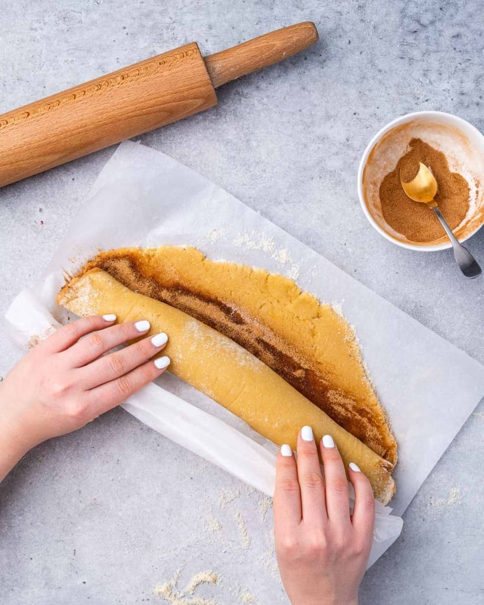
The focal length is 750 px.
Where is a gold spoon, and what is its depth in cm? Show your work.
Location: (426, 197)
Endpoints: (419, 162), (475, 276)
Span in the image = sqrt((475 - 419)^2 + (276 - 162)^2) = 127 px
True span: about 11.1 cm
Depth = focal length * true span / span in the image = 750 * 11.1 / 127 = 65.6 cm
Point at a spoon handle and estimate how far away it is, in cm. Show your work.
Location: (460, 250)
Endpoints: (434, 207), (475, 276)
Span in the image = sqrt((475 - 434)^2 + (276 - 207)^2) = 80 px
True span: about 7.0 cm
Depth = focal length * true span / span in the image = 750 * 7.0 / 80 = 65.6 cm
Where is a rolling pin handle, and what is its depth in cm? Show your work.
Location: (259, 52)
Endpoints: (208, 73), (316, 29)
Span in the image = sqrt((316 - 208)^2 + (73 - 29)^2) = 117 px
True span: about 10.3 cm
Depth = focal length * true span / span in the image = 750 * 10.3 / 117 = 66.0 cm
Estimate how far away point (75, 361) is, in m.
0.64
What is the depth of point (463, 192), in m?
0.67
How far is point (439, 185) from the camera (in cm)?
67.2
